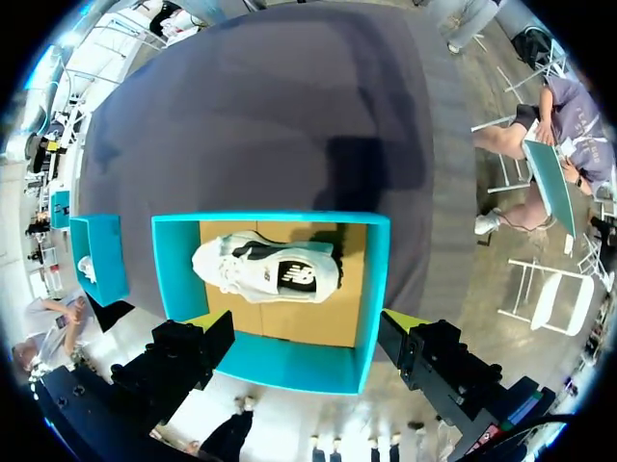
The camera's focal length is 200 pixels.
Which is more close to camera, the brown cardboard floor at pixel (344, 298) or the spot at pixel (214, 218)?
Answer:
the spot at pixel (214, 218)
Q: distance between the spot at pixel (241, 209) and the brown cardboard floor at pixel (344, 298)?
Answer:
about 27.1 centimeters
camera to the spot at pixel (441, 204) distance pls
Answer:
about 33.0 centimeters
